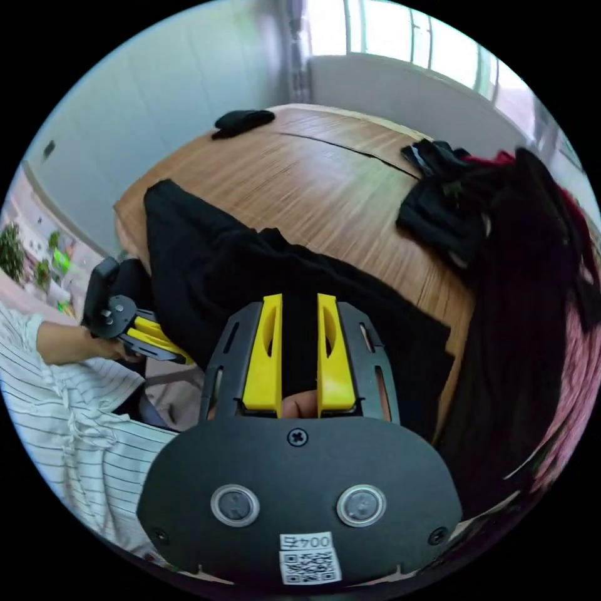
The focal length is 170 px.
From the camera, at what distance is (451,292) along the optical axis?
1.168 feet

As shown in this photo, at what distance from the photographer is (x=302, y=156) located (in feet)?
1.874

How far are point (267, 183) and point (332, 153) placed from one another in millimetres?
345

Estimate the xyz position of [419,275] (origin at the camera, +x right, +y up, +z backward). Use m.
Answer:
(0.297, 0.073, -0.377)

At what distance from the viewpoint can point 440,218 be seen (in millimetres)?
390

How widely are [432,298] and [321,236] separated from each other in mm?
320

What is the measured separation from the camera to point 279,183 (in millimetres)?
506

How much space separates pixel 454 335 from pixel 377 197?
46.5cm

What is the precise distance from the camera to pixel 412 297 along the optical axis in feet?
1.173

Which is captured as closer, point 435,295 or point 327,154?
point 435,295

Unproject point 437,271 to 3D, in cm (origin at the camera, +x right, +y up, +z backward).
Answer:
(36.5, 8.8, -37.8)

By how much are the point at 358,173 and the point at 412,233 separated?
31.8 centimetres

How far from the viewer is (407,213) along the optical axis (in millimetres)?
421

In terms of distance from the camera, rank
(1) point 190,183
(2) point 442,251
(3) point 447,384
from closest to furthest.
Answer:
(3) point 447,384 → (2) point 442,251 → (1) point 190,183

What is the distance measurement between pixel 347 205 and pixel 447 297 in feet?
1.244

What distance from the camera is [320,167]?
0.535 m

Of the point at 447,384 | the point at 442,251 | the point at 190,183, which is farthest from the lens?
the point at 190,183

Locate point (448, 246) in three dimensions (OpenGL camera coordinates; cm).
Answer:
(39.5, 15.4, -35.4)

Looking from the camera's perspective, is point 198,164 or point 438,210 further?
point 198,164

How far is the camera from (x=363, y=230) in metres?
0.426

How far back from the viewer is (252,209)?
46.5 centimetres

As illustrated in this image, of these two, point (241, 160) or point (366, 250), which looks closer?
point (366, 250)

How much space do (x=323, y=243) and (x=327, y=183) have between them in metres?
0.273
